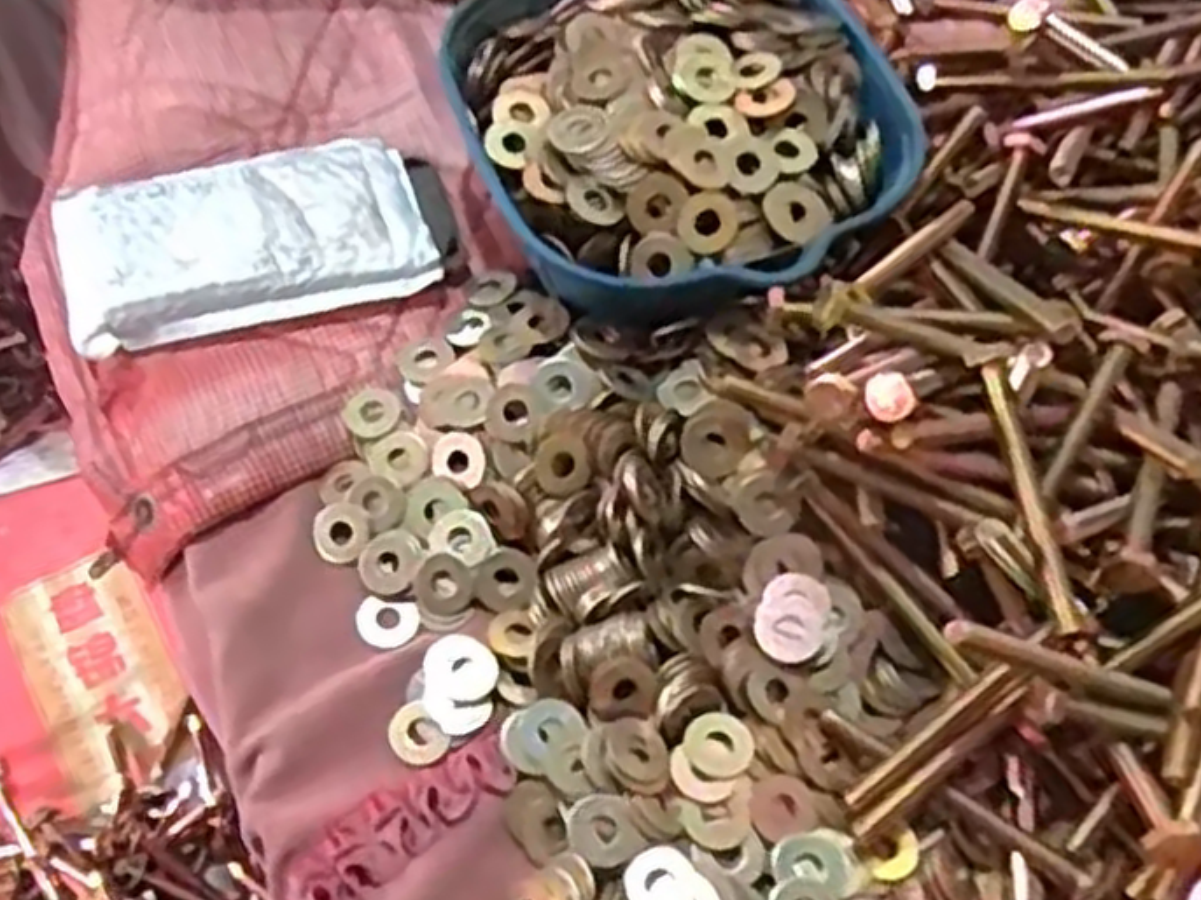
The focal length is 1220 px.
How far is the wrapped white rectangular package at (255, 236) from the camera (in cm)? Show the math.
Edge pixels: (61, 281), (450, 205)
True size ≈ 18.3 cm
Apparent size = sqrt((450 - 61)^2 + (281 - 205)^2) = 396 px
Depth = focal length * true size / apparent size = 1220 * 18.3 / 396 = 56.4 cm
